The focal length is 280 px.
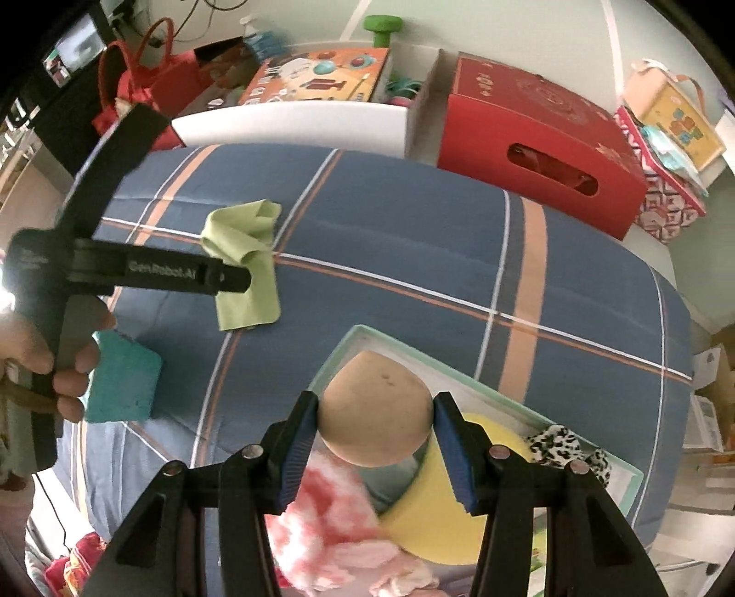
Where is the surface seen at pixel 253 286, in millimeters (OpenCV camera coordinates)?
(-98, -31, 219)

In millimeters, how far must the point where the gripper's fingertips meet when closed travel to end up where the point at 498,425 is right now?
88

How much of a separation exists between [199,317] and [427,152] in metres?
0.374

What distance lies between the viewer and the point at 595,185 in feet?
0.893

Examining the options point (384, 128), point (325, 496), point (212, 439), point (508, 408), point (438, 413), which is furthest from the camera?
point (384, 128)

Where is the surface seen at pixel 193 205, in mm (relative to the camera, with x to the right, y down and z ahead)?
(-213, -142, 266)

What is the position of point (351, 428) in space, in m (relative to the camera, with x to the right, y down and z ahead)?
(-0.008, 0.041, 0.106)

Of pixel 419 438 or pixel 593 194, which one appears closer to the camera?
pixel 419 438

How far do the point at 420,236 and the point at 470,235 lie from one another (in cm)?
4.7

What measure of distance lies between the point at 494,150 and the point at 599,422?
1.109 ft

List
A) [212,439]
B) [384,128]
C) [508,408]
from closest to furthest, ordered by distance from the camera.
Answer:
1. [508,408]
2. [212,439]
3. [384,128]

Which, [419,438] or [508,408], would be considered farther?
[508,408]

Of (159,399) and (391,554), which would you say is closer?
(391,554)

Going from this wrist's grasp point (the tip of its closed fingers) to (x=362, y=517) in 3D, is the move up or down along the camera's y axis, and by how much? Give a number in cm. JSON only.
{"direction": "down", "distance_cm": 6.8}

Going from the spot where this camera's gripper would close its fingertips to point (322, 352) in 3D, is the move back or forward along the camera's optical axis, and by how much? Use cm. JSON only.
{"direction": "forward", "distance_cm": 8.2}

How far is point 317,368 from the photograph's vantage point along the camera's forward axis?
8.20 inches

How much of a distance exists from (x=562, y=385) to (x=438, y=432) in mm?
158

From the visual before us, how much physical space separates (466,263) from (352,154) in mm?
181

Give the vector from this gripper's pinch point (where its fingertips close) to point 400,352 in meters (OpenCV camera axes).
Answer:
(0.018, -0.018, 0.062)

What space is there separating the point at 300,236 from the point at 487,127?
272 mm

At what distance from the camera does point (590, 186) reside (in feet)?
0.905

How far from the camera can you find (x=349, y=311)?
22.0 cm

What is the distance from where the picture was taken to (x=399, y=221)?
246 millimetres

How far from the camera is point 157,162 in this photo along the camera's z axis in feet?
1.008

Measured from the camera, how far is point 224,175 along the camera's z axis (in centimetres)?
27.8

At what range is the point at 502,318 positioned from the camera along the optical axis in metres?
0.214

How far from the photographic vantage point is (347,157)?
276mm
